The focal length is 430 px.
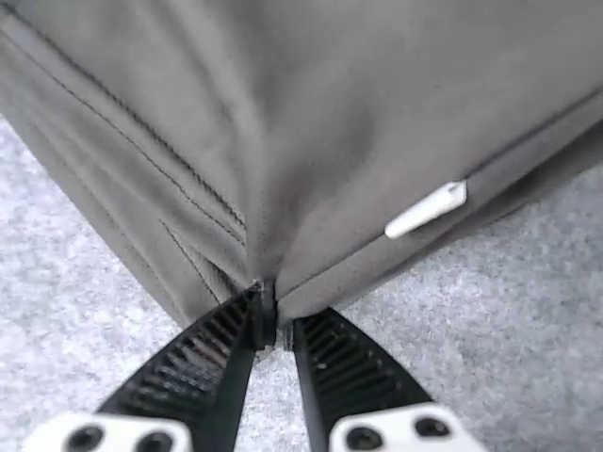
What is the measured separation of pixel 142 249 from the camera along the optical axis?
151 mm

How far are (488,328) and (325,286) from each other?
55mm

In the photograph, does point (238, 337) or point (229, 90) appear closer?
point (238, 337)

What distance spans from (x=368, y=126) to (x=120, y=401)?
0.10m

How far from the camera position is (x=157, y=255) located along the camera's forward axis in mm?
151

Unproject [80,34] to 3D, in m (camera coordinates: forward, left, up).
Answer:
(0.135, 0.066, 0.059)

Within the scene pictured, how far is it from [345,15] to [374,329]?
99 millimetres

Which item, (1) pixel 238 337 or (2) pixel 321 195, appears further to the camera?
(2) pixel 321 195

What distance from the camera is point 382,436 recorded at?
0.08 m

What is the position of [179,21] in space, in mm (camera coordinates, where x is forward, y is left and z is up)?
(132, 34, 61)

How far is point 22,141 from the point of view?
13.6cm

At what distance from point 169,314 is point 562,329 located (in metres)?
0.13

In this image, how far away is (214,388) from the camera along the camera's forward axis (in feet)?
0.32

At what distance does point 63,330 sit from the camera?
15.1 cm

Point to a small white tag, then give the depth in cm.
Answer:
[426, 210], 12.8 cm

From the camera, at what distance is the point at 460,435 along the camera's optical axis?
0.254 ft

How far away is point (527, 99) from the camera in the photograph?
12.5cm
